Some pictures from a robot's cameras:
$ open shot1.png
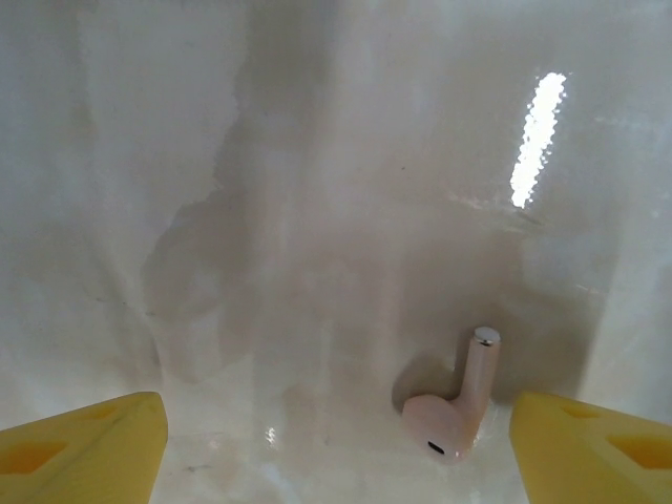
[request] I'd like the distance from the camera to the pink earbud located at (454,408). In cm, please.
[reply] 9.6
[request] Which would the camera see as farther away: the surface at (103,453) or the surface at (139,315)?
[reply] surface at (139,315)
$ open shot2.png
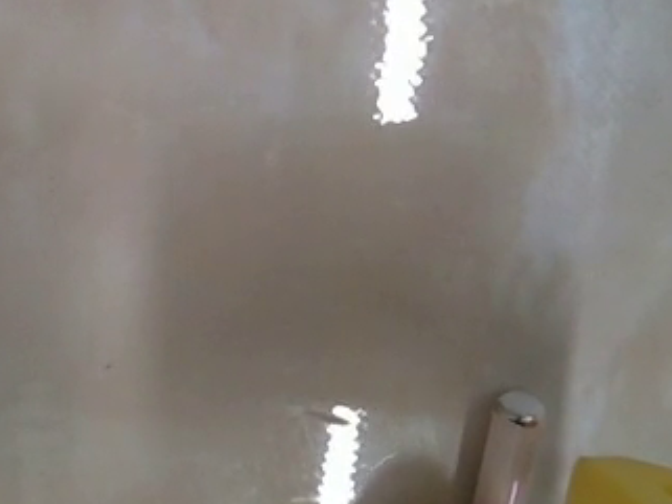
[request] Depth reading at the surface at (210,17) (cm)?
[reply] 7.8
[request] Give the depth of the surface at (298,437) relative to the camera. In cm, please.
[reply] 10.0
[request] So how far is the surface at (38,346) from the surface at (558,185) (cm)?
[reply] 6.0
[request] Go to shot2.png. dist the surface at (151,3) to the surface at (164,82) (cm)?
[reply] 0.8
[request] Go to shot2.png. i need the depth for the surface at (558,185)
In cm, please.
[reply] 9.7
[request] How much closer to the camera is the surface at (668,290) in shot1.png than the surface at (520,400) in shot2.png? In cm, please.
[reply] 2.3
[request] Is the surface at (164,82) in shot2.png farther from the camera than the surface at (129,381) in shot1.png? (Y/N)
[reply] N
